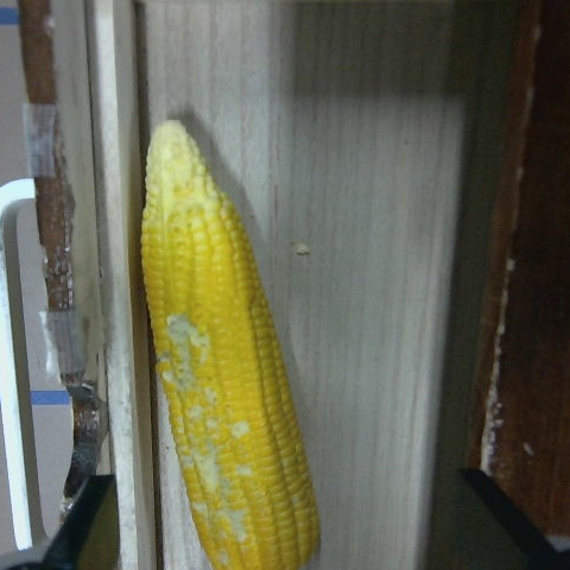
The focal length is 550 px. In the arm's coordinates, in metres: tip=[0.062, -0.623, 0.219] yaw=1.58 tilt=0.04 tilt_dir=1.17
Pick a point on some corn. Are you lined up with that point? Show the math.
Corn: at (220, 368)
Going straight down, the gripper lands at: (271, 442)
Error right in the image ≈ -0.018 m
Error up in the image ≈ 0.027 m
Image right, in the arm's axes = (cos(yaw), sin(yaw)) = (cos(1.58), sin(1.58)) = (-0.009, 1.000)
Image up, in the arm's axes = (-sin(yaw), cos(yaw)) = (-1.000, -0.009)
Move = error right × image right + error up × image up = -0.018 × (-0.009, 1.000) + 0.027 × (-1.000, -0.009) = (-0.027, -0.018) m
New position = tip + move = (0.062, -0.623) + (-0.027, -0.018) = (0.035, -0.641) m
Distance to move = √((-0.027)² + (-0.018)²) = 0.032 m
Lined up (within 0.02 m)? 0.032 ≥ 0.02, so no
